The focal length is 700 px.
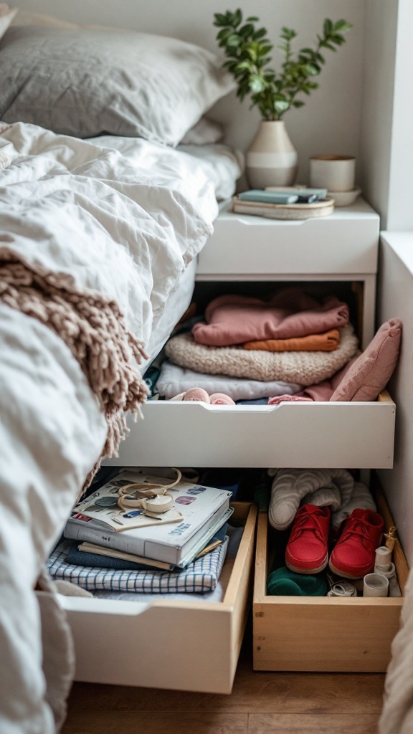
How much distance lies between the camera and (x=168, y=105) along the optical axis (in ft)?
5.18

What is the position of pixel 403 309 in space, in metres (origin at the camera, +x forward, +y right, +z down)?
(1.30, 0.37, -0.11)

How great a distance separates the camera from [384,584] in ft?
3.83

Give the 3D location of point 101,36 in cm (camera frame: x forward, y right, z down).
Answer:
(171, -26, -81)

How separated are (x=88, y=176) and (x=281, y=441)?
1.90 ft

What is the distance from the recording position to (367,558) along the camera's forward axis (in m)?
1.23

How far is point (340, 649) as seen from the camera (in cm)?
112

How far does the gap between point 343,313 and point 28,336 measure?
1021mm

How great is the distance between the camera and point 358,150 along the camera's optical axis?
6.64 feet

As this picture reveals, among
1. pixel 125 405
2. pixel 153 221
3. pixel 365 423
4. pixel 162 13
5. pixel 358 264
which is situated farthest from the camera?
pixel 162 13

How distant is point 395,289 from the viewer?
1383 millimetres

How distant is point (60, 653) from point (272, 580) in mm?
522

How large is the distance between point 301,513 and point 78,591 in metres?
0.49

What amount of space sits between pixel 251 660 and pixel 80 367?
0.68 m

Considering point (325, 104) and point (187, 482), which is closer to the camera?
point (187, 482)

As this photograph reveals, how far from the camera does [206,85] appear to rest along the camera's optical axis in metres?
1.76

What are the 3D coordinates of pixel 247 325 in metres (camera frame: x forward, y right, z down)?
(1.54, 0.09, -0.09)

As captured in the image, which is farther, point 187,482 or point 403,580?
point 187,482

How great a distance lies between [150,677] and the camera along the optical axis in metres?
0.97

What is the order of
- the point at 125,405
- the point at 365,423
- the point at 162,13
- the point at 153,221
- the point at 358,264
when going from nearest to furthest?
the point at 125,405 < the point at 153,221 < the point at 365,423 < the point at 358,264 < the point at 162,13

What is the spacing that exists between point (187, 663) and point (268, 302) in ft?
3.24

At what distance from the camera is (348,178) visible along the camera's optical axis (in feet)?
5.88
